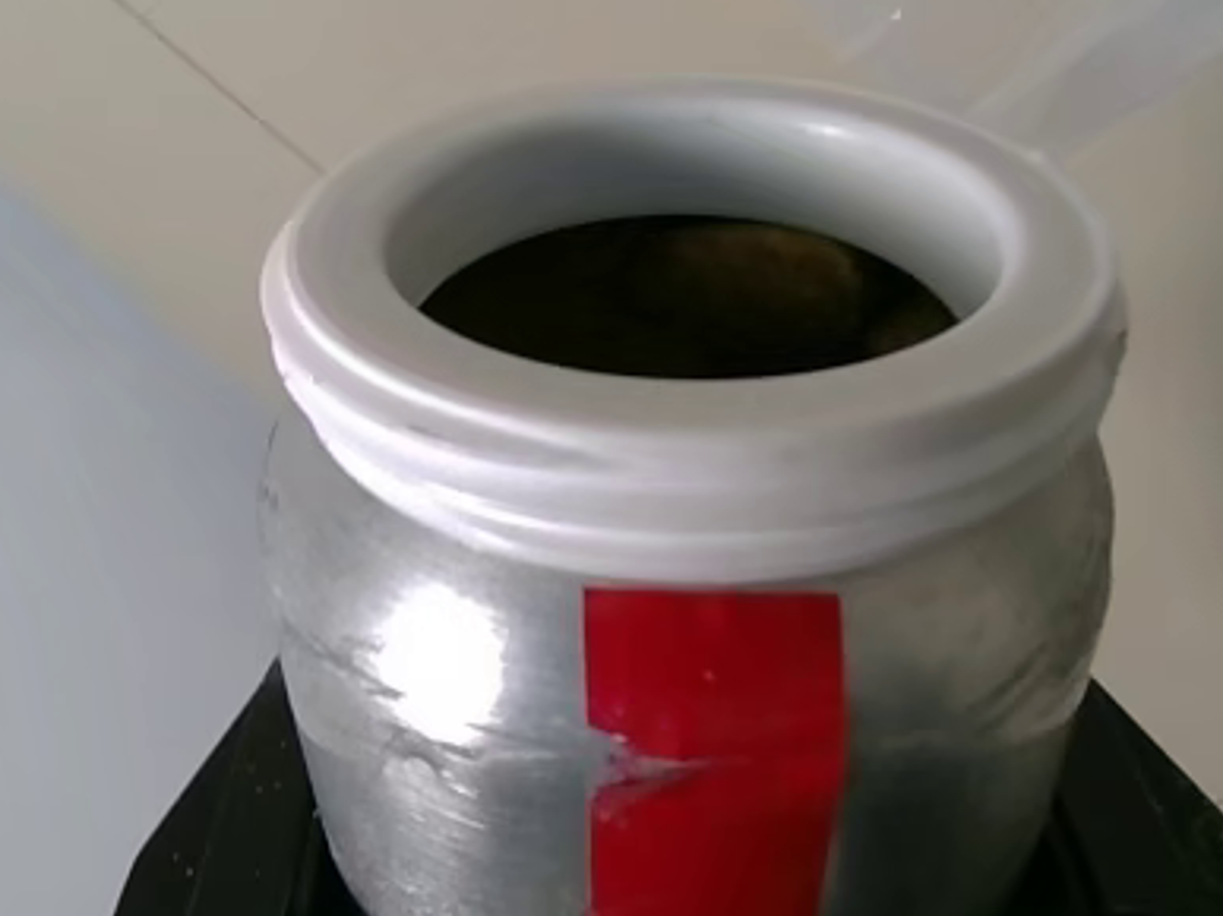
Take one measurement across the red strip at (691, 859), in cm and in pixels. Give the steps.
Real span ≈ 1.3 cm
Edge pixels: (592, 859), (826, 859)
Span in the image = 826 - 592 = 234 px
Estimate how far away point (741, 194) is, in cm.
8.7
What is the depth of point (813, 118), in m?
0.083
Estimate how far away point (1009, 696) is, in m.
0.069
